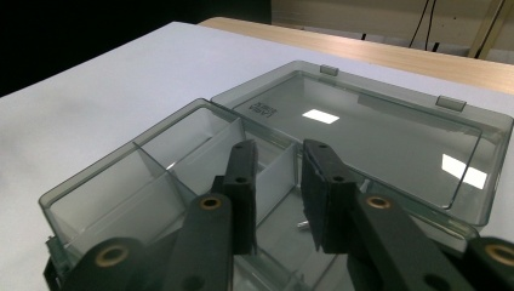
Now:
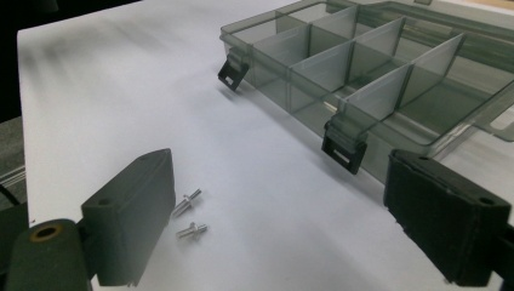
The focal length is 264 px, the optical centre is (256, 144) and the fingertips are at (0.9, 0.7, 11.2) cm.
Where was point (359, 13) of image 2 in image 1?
[246, 131]
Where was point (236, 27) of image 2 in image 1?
[59, 191]
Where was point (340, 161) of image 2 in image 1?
out of view
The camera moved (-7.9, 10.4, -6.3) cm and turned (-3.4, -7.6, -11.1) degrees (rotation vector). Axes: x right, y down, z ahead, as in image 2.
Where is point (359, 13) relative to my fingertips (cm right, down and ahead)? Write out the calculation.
Match in image 1: (246, 131)
Lens distortion: small
Without the rotation = (246, 131) rotated by (3.4, 7.6, 11.1) degrees = (285, 117)
Shift in y = 117 - 13 = 104 px
Pixels from centre = 117 - 144 = -27 px
Depth = (focal length * move down - pixels from centre * move ahead) / shift = (264 * 10.4 - (-27) * (-6.3)) / 104 = (2745.6 - 170.1) / 104 = 2575.5 / 104 = 24.8 cm
Right of the camera = (x - centre x) * depth / focal length = (359 - 256) * 24.8 / 264 = 9.7 cm
Down from the camera = (y - centre y) * depth / focal length = (13 - 144) * 24.8 / 264 = -12.3 cm
Offset = (right, down, depth) - fingertips = (9.7, -12.3, 24.8) - (0.9, 0.7, 11.2) = (8.8, -13.0, 13.6) cm
Between the fingers? no
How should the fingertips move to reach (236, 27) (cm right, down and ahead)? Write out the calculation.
Match in image 1: (59, 191)
Lens distortion: small
Without the rotation = (59, 191) rotated by (3.4, 7.6, 11.1) degrees = (106, 140)
Shift in x = 106 - 236 = -130 px
Pixels from centre = 106 - 256 = -150 px
Depth = (focal length * move right - pixels from centre * move ahead) / shift = (264 * (-7.9) - (-150) * (-6.3)) / (-130) = (-2085.6 - 945) / (-130) = -3030.6 / (-130) = 23.3 cm
Right of the camera = (x - centre x) * depth / focal length = (236 - 256) * 23.3 / 264 = -1.8 cm
Down from the camera = (y - centre y) * depth / focal length = (27 - 144) * 23.3 / 264 = -10.3 cm
Offset = (right, down, depth) - fingertips = (-1.8, -10.3, 23.3) - (0.9, 0.7, 11.2) = (-2.7, -11.0, 12.1) cm
Between the fingers? no
